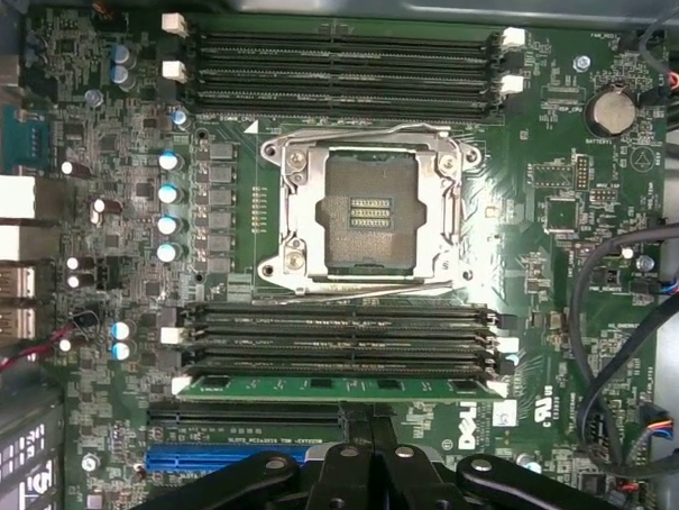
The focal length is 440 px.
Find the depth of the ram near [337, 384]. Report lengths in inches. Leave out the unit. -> 7.7
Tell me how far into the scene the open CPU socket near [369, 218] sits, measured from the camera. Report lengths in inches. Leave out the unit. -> 8.1
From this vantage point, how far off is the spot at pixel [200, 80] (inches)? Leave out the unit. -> 7.9
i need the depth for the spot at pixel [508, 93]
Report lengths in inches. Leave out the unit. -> 7.6
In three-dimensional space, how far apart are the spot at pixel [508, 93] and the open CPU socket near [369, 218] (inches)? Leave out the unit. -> 3.3
